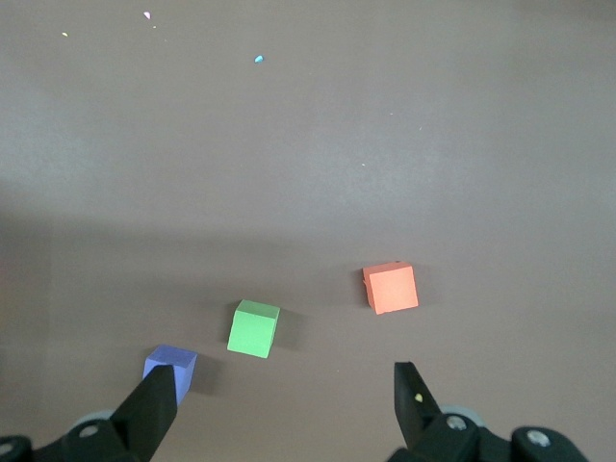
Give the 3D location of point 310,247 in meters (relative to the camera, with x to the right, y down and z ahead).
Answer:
(0.000, 0.024, 0.576)

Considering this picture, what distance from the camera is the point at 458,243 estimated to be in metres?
0.576

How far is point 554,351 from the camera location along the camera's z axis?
59.3 cm

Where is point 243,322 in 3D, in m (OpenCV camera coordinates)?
(-0.093, 0.128, 0.525)

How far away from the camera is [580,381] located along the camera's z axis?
0.597m

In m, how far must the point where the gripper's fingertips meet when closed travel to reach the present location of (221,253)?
0.431

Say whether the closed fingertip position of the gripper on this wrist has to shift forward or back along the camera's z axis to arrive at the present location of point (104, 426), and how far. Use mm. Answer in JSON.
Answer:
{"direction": "back", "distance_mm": 59}

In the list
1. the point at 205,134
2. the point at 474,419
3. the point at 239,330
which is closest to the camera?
the point at 239,330

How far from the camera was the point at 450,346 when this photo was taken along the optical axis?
591mm

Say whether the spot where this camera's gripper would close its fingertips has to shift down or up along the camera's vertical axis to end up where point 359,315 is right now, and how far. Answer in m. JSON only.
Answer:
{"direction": "down", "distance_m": 0.070}

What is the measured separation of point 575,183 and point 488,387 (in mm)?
349

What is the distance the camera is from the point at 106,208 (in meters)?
0.568

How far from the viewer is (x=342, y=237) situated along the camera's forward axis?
57.5 centimetres

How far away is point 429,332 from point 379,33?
1.522ft

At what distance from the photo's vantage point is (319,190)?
568mm

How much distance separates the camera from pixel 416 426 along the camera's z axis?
11.9 cm

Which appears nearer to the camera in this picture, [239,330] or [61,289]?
[239,330]

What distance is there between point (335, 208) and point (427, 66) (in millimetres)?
252

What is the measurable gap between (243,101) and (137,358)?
0.435 meters

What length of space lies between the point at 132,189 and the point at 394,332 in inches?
18.22

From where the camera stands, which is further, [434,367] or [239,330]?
[434,367]

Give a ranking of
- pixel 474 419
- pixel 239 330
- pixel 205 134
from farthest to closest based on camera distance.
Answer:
pixel 474 419, pixel 205 134, pixel 239 330

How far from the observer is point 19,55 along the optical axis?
0.547m

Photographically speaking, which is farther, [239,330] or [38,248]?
[38,248]

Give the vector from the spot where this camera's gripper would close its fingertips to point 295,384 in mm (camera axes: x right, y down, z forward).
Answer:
(-12, 184, 431)

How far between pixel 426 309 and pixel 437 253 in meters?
0.090

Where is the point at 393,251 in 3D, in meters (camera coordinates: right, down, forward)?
(0.128, 0.030, 0.577)
